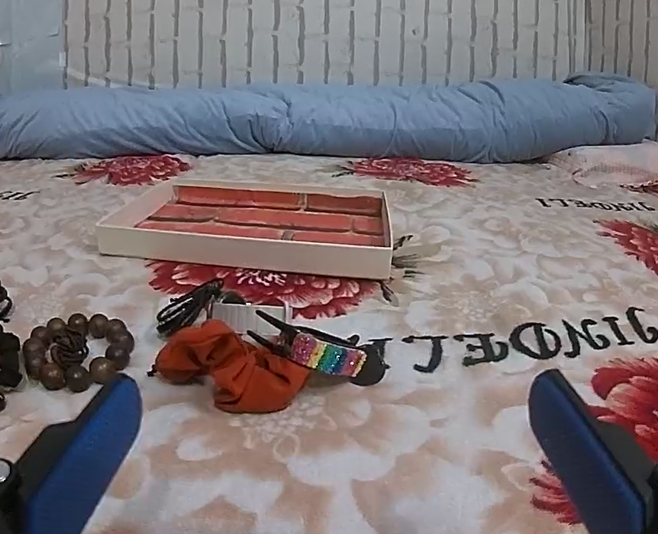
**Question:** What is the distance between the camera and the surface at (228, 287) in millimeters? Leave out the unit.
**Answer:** 454

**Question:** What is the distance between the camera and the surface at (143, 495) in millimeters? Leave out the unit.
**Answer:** 201

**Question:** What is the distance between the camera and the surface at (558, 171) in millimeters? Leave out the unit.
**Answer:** 1028

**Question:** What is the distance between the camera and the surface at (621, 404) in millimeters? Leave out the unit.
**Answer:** 267

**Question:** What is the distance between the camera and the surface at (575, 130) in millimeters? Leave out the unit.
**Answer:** 1013

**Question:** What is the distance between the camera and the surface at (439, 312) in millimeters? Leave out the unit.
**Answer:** 420

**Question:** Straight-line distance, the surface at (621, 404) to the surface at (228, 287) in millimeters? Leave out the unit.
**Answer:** 359

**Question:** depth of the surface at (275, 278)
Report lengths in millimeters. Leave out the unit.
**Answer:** 477

